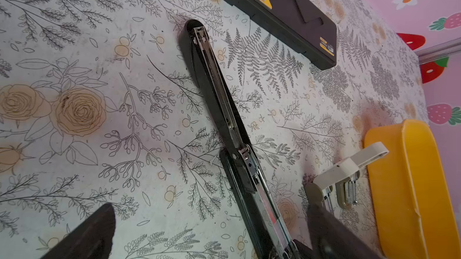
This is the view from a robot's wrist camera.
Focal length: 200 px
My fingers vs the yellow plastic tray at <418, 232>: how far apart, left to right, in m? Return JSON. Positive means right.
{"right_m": 0.31}

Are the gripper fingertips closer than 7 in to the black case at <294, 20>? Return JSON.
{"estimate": false}

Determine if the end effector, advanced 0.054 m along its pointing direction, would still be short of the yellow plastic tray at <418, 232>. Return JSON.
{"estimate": true}

